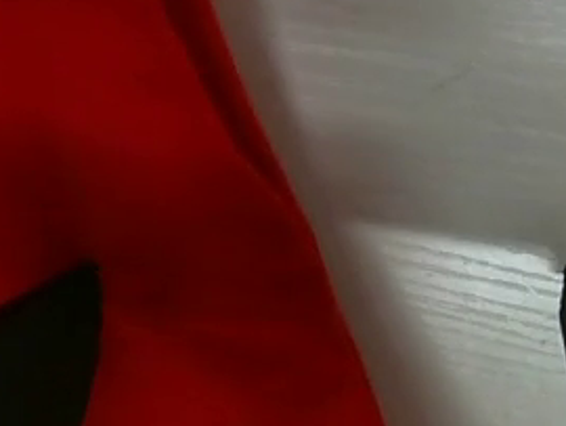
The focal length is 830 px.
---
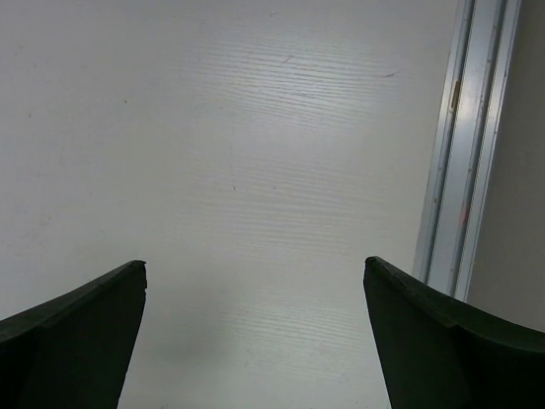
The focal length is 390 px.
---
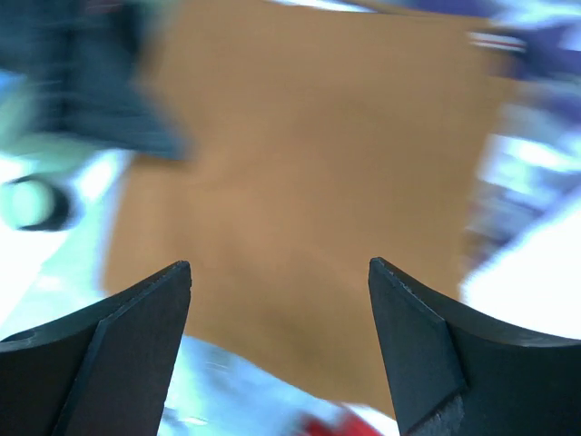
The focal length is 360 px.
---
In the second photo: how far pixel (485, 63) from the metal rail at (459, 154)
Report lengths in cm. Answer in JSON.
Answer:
{"answer_cm": 8.6}
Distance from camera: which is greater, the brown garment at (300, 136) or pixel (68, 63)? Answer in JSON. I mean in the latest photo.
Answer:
{"answer": "brown garment at (300, 136)"}
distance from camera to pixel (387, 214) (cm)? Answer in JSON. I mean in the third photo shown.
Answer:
{"answer_cm": 27.4}
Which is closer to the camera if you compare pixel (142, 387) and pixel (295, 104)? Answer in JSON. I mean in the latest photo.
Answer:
{"answer": "pixel (142, 387)"}
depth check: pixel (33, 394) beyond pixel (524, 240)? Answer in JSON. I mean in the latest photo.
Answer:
{"answer": false}
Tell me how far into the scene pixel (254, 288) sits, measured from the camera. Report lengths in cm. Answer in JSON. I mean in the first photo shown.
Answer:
{"answer_cm": 15.8}
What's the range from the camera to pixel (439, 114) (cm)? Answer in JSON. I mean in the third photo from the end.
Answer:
{"answer_cm": 14.4}
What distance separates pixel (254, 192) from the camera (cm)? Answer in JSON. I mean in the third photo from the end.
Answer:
{"answer_cm": 14.8}
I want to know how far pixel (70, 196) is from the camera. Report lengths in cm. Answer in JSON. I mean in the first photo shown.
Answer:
{"answer_cm": 15.5}
